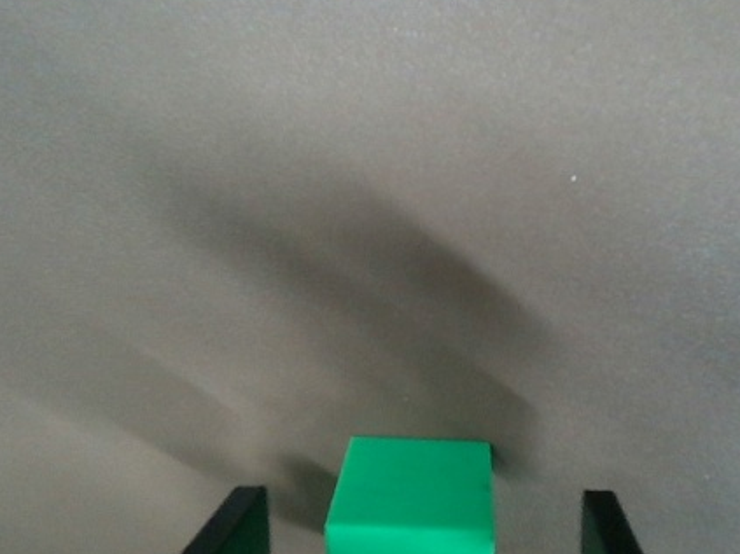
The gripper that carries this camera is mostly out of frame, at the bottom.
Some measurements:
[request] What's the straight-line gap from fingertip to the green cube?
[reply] 0.047 m
